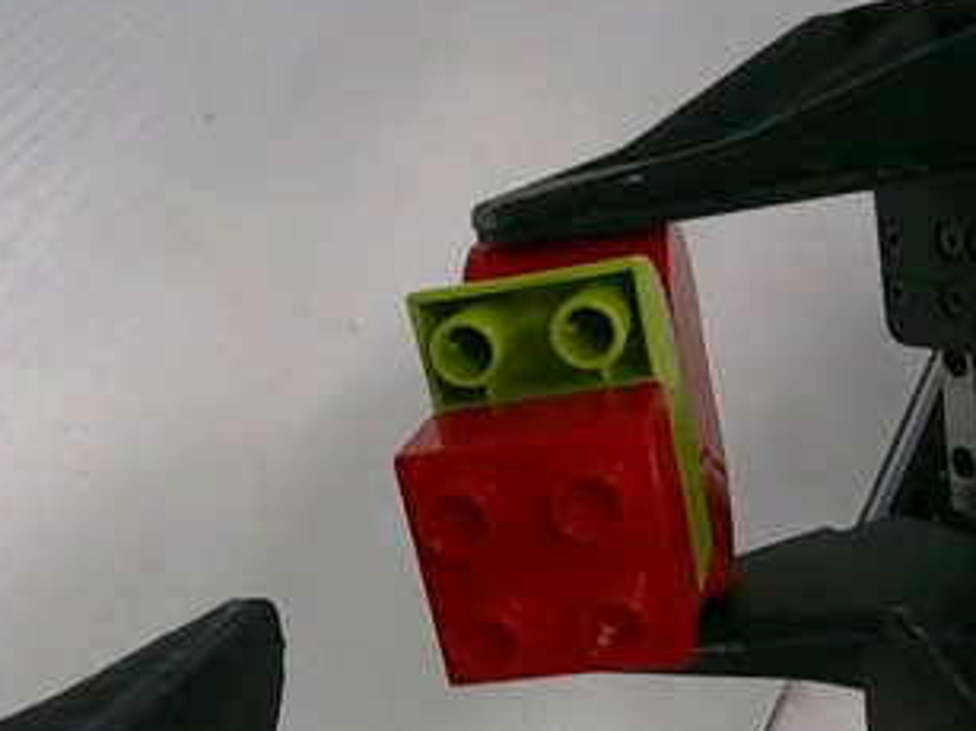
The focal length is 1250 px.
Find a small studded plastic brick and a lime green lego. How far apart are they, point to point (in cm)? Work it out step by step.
Small studded plastic brick: at (542, 503), depth: about 14.7 cm
Lime green lego: at (507, 341), depth: about 16.0 cm
Difference in the image plane: about 2.1 cm
Depth difference = 16.0 - 14.7 = 1.3 cm
Straight-line distance = sqrt(difference in the image plane^2 + depth difference^2) = sqrt(2.1^2 + 1.3^2) = 2.5 cm
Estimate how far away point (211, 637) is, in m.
0.130
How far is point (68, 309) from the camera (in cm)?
30.5
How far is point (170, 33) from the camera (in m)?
0.332
